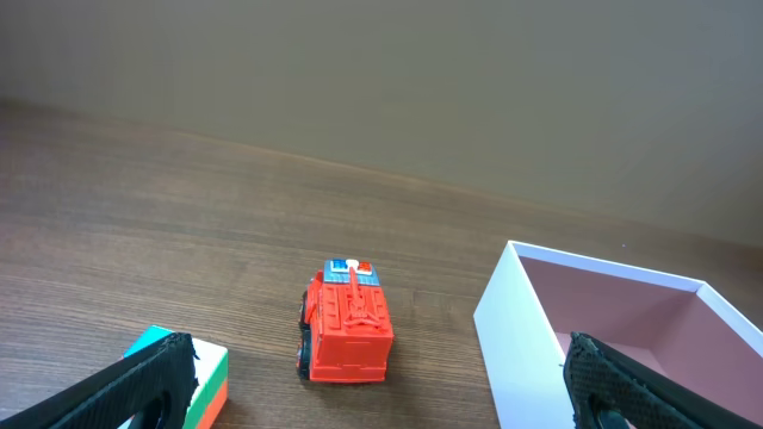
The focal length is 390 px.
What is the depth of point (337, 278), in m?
0.273
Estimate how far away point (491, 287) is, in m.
0.340
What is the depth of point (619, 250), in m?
0.566
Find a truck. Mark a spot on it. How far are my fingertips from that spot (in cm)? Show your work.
Where the fingertips would meet: at (378, 352), depth ≈ 9.5 cm
Truck: at (346, 323), depth ≈ 24.3 cm
Ahead = object depth - fingertip depth = 24.3 - 9.5 = 14.8 cm
Right of the fingertips ≈ -2.2 cm
Down from the fingertips ≈ 3.4 cm
Distance = √(ahead² + right² + down²) = √(14.8² + (-2.2)² + 3.4²) = 15.3 cm
